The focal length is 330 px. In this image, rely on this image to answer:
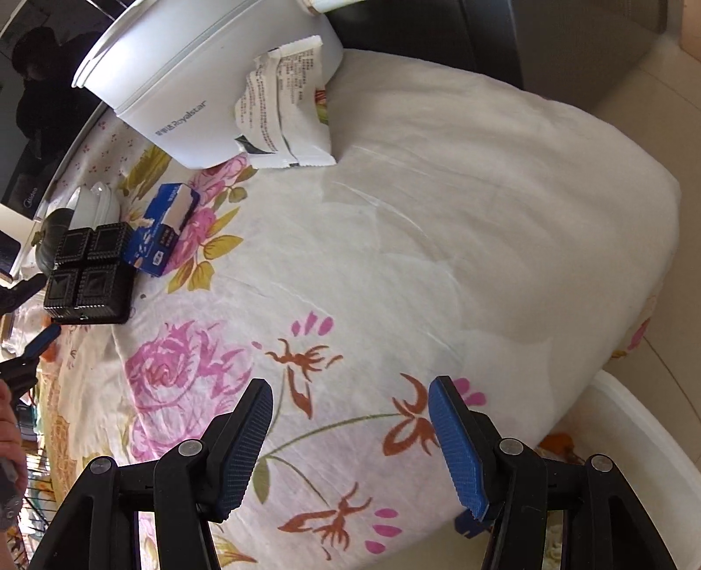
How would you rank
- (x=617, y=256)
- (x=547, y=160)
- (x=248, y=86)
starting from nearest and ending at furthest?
1. (x=617, y=256)
2. (x=547, y=160)
3. (x=248, y=86)

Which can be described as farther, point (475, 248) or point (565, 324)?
point (475, 248)

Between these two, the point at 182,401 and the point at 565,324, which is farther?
the point at 182,401

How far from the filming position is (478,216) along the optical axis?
157 millimetres

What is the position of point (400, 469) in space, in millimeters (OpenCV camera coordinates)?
(21, 77, 131)

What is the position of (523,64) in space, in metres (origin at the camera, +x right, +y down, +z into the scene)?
(0.188, -0.256, 0.257)

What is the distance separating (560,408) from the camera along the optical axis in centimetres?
11.3

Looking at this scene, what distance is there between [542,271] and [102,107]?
558mm

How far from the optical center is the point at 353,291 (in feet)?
0.568

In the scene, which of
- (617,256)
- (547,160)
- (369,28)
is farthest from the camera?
(369,28)

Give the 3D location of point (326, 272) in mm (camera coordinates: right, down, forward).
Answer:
(-15, -14, 186)

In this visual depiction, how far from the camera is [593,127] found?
141mm

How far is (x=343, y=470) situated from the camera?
14.1 cm

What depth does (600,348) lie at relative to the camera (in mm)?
114

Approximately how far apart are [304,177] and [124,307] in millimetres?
223

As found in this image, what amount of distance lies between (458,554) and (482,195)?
18.0 cm

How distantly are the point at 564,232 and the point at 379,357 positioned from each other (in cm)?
11.0

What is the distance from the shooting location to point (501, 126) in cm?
16.8

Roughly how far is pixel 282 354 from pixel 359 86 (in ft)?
0.737

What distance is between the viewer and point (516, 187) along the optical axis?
0.499ft

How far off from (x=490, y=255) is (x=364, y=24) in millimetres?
502

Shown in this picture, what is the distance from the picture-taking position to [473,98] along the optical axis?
18.4 centimetres
